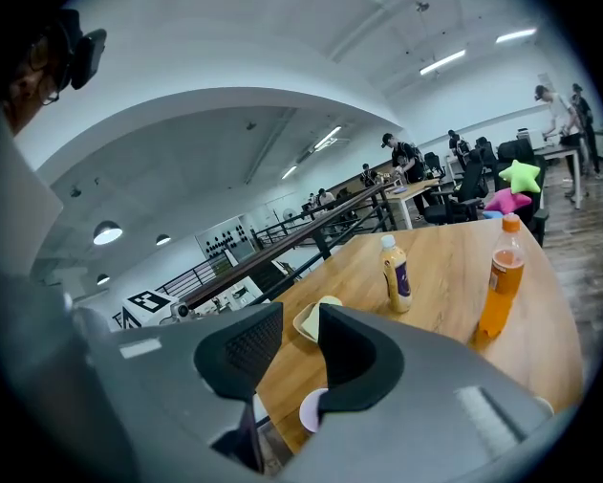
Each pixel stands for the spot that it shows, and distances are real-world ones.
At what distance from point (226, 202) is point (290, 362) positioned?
601.8 centimetres

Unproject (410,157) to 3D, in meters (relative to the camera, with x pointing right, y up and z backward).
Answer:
(1.812, 1.375, -1.849)

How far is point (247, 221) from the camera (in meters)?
5.576

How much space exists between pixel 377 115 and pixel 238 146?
3375 mm

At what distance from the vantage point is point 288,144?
13.888 feet

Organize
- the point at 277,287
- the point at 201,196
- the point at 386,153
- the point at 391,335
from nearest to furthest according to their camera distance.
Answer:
the point at 391,335, the point at 277,287, the point at 386,153, the point at 201,196

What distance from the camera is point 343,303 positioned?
482 mm

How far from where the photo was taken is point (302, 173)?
5.650 meters

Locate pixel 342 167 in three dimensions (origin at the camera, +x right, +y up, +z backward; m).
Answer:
(1.574, 2.797, -5.034)

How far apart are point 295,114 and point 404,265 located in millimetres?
4043

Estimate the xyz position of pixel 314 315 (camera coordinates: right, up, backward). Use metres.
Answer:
(0.041, -0.228, -0.422)

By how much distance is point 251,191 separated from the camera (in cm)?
560.3

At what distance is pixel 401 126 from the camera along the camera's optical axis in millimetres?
2986

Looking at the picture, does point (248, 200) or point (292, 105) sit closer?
point (292, 105)

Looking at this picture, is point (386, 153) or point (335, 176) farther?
point (335, 176)

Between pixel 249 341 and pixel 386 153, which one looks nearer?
pixel 249 341

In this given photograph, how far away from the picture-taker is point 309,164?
5518 millimetres

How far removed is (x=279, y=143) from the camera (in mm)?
3953

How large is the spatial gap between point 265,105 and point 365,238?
1451mm

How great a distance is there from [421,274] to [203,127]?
142.46 inches

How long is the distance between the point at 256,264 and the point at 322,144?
4.945 meters

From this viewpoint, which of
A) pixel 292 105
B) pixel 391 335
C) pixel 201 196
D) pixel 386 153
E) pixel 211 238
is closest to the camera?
pixel 391 335

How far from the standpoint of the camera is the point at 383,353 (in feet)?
0.146
